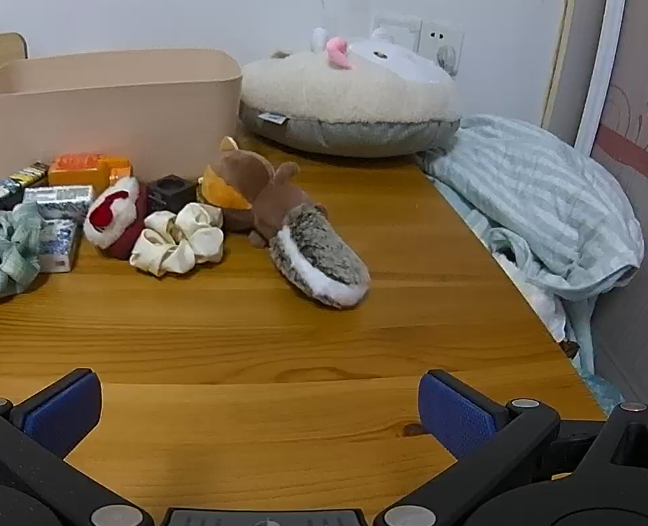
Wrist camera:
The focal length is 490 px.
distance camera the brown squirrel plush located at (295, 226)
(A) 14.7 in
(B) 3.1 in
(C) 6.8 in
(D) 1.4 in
A

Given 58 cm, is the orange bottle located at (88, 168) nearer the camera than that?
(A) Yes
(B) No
A

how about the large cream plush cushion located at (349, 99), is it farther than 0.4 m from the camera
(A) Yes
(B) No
A

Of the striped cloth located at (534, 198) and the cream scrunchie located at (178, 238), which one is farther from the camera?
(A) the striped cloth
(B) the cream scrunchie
A

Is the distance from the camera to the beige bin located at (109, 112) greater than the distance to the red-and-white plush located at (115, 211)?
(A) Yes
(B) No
A

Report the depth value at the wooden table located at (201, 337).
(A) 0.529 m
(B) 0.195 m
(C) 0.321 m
C

